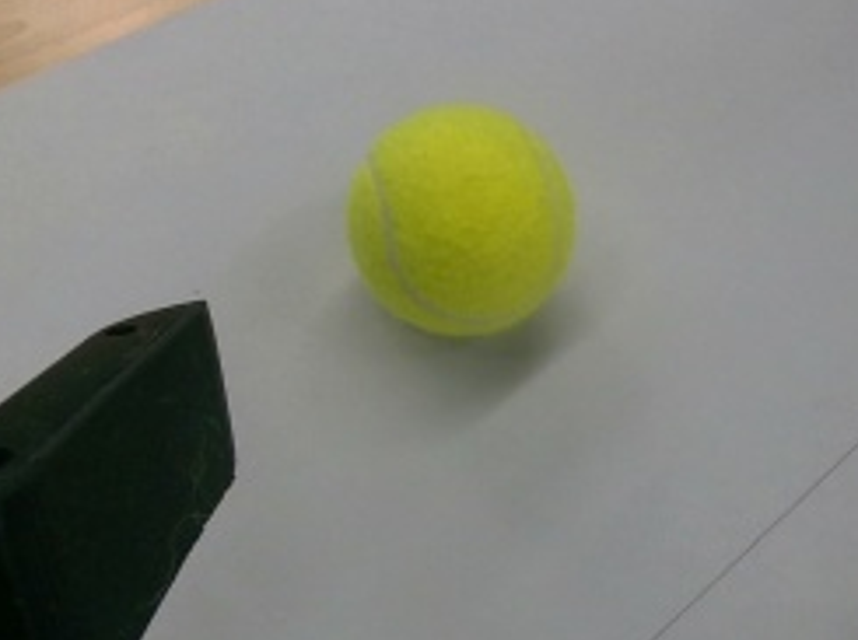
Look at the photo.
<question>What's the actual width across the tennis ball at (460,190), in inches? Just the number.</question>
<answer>2.4</answer>
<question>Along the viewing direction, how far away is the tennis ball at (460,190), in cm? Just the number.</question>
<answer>19.4</answer>
